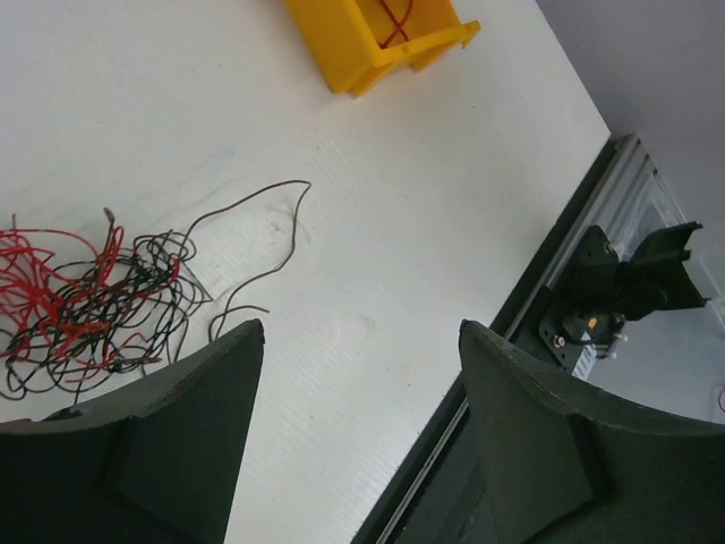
So which is further, the point at column 142, row 171 or the point at column 308, row 262?
My answer is the point at column 308, row 262.
What is the depth value of the point at column 562, row 444?
About 72 mm.
Estimate the distance that separates the point at column 441, row 443 and the point at column 375, row 99.
Just about 344 mm.
